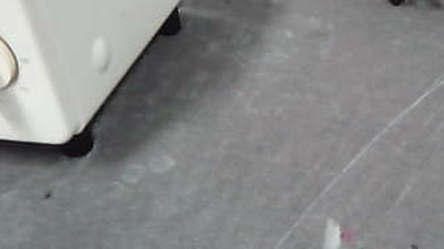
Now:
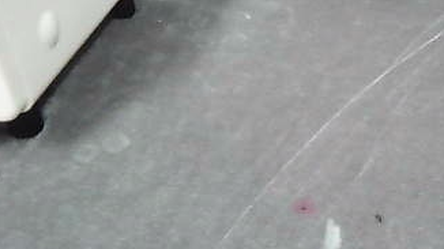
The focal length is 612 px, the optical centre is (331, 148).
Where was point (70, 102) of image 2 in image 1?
[118, 121]
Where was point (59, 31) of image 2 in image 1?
[109, 56]
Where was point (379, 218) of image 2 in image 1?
[415, 248]
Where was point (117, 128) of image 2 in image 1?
[163, 149]
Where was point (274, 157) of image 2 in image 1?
[313, 181]
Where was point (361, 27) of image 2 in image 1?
[401, 47]
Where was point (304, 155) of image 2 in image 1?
[342, 181]
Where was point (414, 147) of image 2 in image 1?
out of view
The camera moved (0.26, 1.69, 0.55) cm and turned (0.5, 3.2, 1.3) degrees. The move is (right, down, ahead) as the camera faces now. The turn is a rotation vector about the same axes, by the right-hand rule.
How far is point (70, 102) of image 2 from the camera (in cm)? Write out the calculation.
Same point in image 1: (118, 121)
Lens distortion: small
Corrected for the turn = (118, 121) rotated by (-0.5, -3.2, -1.3) degrees = (78, 131)
Shift in y = 131 − 102 = 29 px
Pixels from centre = 131 − 148 = -17 px
Depth = (focal length × move down − pixels from centre × move ahead) / shift = (612 × 1.69 − (-17) × 0.55) / 29 = (1034.28 − (-9.35)) / 29 = 1043.63 / 29 = 36.0 cm
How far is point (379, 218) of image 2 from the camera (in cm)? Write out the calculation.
Same point in image 1: (415, 248)
Lens distortion: small
Corrected for the turn = (415, 248) rotated by (-0.5, -3.2, -1.3) degrees = (383, 251)
Shift in y = 251 − 218 = 33 px
Pixels from centre = 251 − 148 = 103 px
Depth = (focal length × move down − pixels from centre × move ahead) / shift = (612 × 1.69 − 103 × 0.55) / 33 = (1034.28 − 56.65) / 33 = 977.63 / 33 = 29.6 cm
